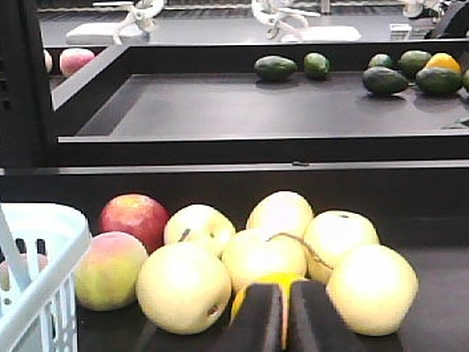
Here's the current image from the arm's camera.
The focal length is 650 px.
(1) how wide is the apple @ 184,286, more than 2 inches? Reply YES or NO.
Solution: YES
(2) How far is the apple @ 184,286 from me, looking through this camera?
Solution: 58.1 centimeters
